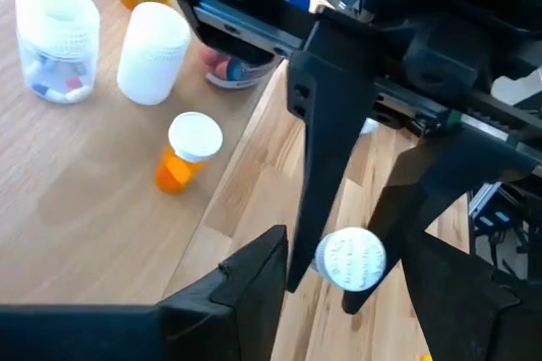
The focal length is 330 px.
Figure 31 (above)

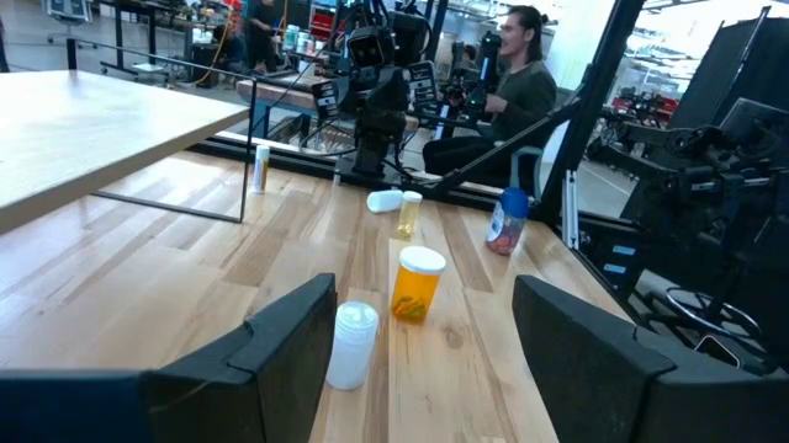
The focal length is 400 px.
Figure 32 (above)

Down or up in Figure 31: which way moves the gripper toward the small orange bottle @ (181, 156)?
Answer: Up.
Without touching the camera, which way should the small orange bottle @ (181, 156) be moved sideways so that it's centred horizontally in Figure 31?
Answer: Right.
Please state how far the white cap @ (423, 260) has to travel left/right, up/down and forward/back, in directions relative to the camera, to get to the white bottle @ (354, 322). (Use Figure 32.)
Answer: 56 millimetres to the left / 36 millimetres down / 96 millimetres back.
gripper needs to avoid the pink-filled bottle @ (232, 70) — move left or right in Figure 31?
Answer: Right.
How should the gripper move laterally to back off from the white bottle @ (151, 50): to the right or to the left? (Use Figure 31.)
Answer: Right.
